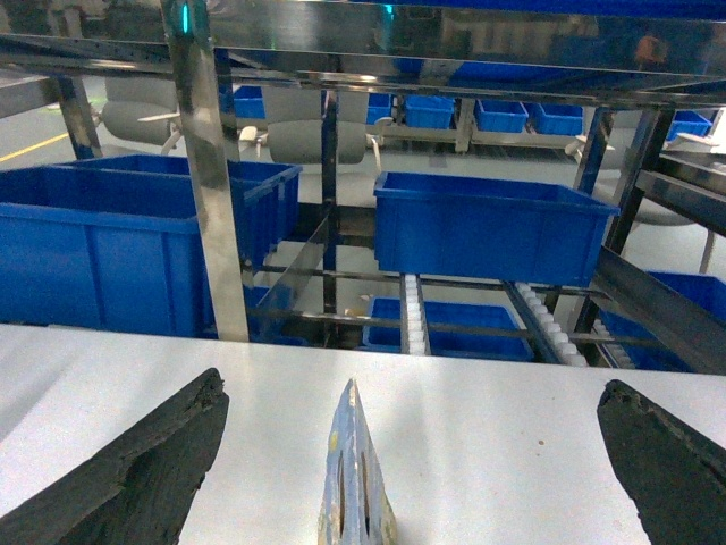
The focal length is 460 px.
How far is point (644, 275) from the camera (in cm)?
85.8
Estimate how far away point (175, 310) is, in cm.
59.5
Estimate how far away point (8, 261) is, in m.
0.586
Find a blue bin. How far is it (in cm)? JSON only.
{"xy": [533, 244], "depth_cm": 89.2}
